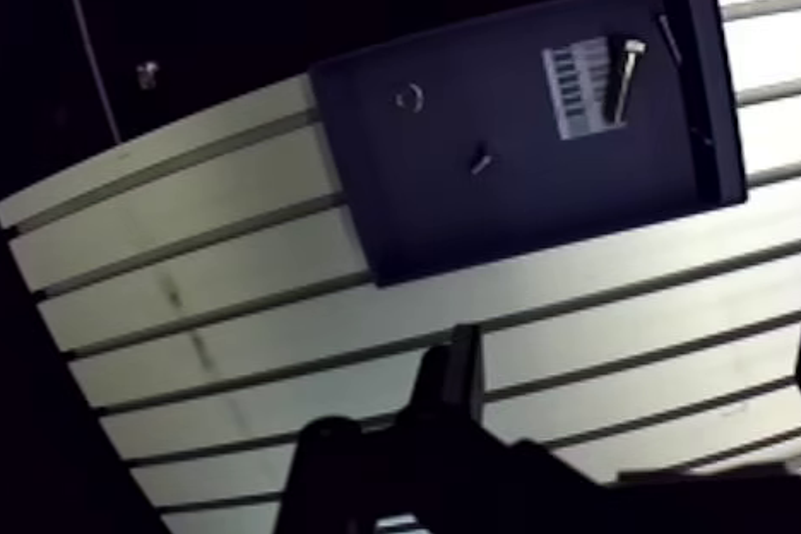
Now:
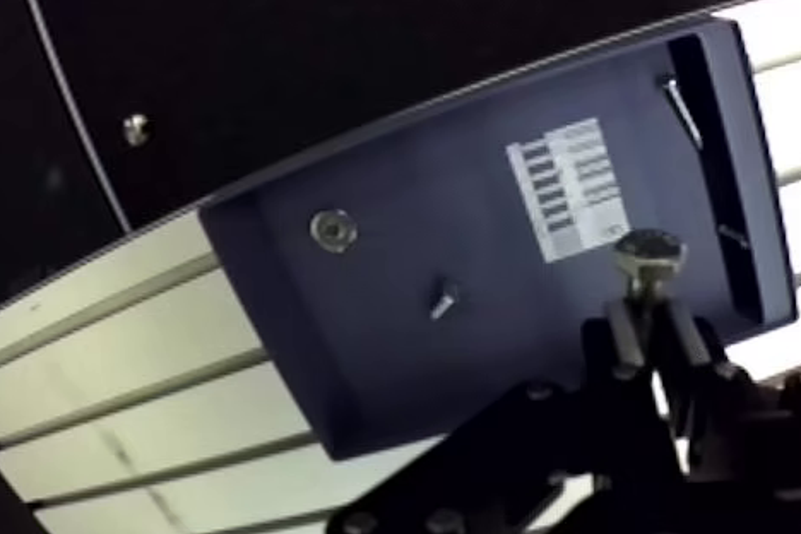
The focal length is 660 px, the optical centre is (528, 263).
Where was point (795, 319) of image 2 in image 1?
[744, 201]
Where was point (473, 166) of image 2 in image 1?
[516, 62]
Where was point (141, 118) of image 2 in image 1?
[154, 66]
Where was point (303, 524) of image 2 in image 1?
[336, 367]
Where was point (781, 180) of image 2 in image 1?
[738, 102]
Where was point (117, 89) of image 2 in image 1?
[135, 35]
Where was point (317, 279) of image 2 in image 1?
[385, 138]
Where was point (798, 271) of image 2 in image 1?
[749, 169]
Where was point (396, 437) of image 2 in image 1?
[436, 266]
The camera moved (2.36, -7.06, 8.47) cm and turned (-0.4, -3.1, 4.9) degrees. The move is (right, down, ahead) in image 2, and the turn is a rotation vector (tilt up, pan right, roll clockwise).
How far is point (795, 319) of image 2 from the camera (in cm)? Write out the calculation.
Match in image 1: (744, 201)
Lens distortion: too large to triangulate
Depth: about 25.4 cm
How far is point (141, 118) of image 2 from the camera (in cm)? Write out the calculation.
Match in image 1: (154, 66)
Lens distortion: too large to triangulate
Depth: about 114.3 cm
